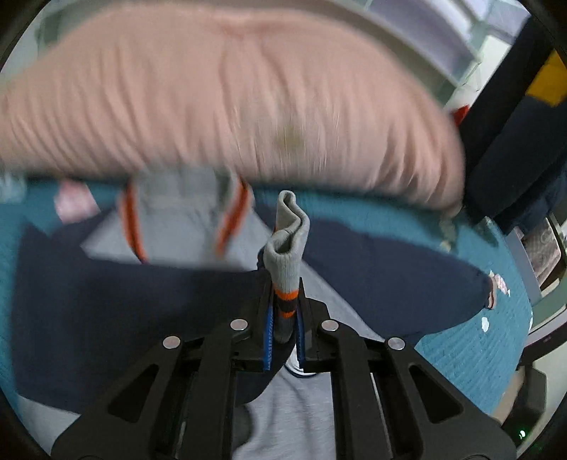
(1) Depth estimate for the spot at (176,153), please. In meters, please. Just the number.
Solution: 0.179
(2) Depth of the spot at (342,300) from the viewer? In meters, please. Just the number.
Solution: 0.227
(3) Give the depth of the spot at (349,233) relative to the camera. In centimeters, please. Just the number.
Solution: 29.3
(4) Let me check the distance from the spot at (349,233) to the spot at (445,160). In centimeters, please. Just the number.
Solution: 20.5
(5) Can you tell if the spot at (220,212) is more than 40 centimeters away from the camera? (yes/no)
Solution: no
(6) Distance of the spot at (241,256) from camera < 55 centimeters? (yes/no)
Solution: yes
